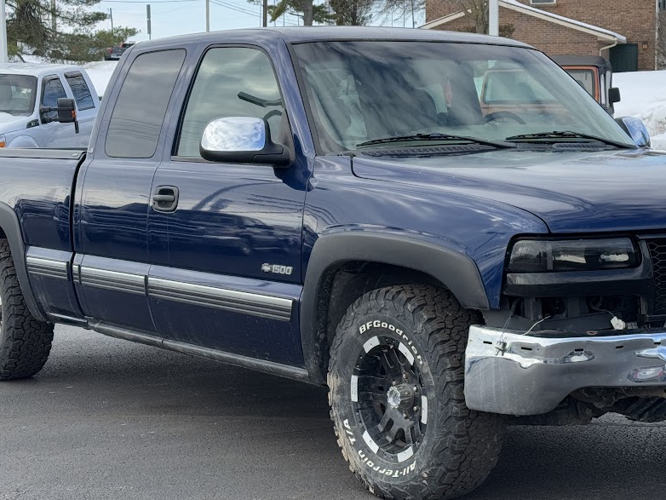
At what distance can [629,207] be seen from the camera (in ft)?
14.5

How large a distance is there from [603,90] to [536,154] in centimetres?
1199

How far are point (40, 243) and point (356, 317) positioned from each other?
8.17 feet

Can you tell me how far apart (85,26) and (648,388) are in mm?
53092

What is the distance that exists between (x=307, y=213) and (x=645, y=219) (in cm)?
142

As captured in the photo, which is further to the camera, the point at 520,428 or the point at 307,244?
the point at 520,428

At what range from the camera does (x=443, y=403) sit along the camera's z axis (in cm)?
463

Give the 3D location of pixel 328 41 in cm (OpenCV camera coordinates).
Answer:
(-2, -93, 576)

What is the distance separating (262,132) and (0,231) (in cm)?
287

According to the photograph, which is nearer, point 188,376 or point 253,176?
point 253,176

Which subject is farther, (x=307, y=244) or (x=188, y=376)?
(x=188, y=376)

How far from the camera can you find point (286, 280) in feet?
17.4

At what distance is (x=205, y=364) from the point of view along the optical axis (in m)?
7.79

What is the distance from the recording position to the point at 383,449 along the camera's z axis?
16.4ft

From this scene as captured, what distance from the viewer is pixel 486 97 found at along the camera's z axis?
19.4 feet

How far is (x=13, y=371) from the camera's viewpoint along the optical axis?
7413 millimetres

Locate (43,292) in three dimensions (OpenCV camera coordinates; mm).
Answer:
(-1509, 222, 6862)

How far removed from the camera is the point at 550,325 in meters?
4.40

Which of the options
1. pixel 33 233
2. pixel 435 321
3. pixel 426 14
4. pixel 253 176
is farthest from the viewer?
pixel 426 14

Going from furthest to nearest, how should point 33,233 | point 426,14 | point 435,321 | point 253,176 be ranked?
point 426,14, point 33,233, point 253,176, point 435,321

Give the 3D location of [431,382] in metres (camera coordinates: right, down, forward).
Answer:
(0.36, 0.48, 4.67)

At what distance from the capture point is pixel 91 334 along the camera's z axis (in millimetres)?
8969

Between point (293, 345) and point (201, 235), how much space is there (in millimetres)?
714
